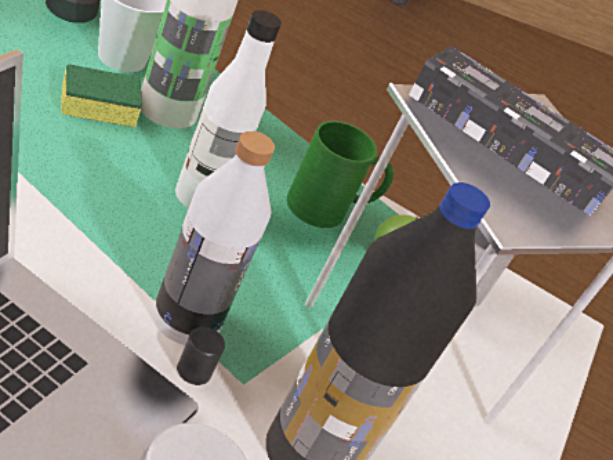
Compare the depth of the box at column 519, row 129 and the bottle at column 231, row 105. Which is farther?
The bottle

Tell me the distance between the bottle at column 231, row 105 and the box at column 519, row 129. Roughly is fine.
0.30 m

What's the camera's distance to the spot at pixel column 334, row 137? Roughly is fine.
1.10 m

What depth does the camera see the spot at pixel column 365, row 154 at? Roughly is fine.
1.09 m

